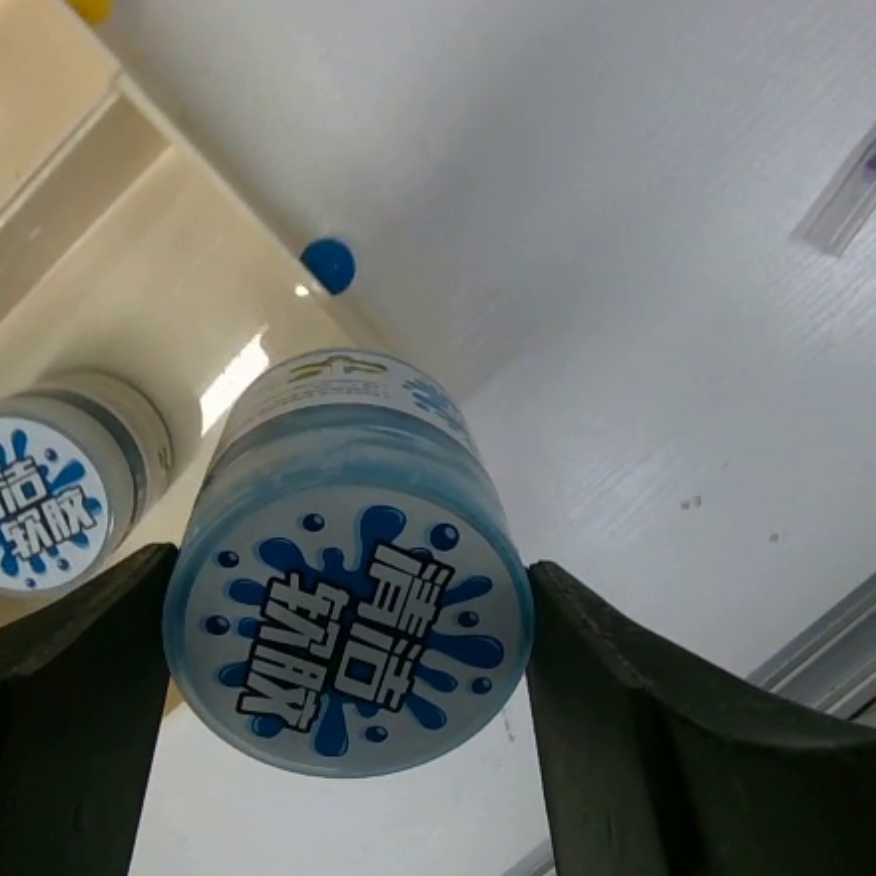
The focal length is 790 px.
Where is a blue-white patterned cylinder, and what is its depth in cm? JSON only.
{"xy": [349, 618], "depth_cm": 12.6}
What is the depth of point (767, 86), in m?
0.278
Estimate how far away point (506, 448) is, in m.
0.318
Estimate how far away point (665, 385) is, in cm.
31.0
